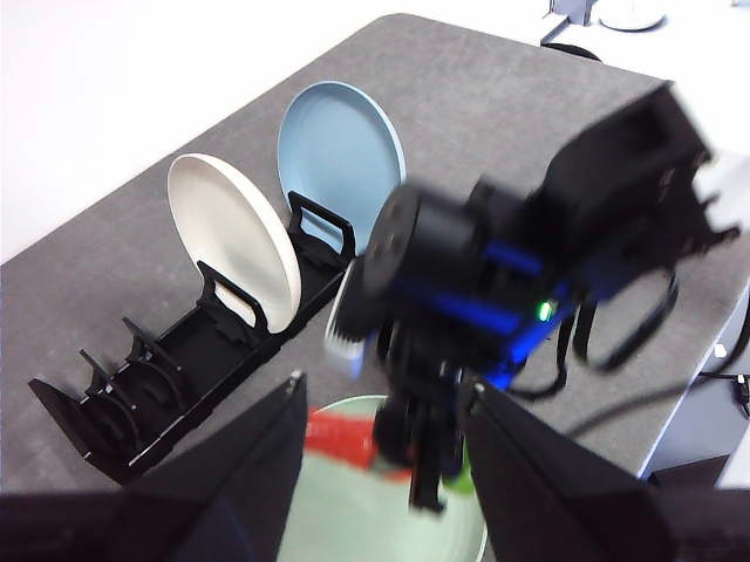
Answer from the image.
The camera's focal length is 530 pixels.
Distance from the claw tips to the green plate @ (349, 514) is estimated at 38 cm.
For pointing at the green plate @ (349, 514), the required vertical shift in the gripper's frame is down.
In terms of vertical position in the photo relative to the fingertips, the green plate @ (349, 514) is further down.
